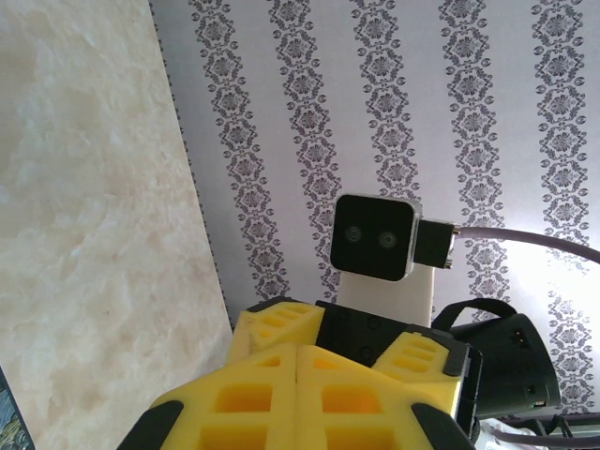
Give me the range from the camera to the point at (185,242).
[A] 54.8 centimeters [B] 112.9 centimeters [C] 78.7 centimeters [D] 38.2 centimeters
[A] 54.8 centimeters
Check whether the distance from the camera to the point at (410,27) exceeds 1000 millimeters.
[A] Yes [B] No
[B] No
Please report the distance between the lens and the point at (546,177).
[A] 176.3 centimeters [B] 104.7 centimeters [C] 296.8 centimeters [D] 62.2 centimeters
[D] 62.2 centimeters
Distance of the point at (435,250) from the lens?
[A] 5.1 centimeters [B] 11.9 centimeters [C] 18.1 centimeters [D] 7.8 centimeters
[C] 18.1 centimeters
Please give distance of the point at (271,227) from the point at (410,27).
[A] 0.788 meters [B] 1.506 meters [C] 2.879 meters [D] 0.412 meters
[D] 0.412 meters
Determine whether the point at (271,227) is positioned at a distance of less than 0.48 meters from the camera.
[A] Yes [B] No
[B] No
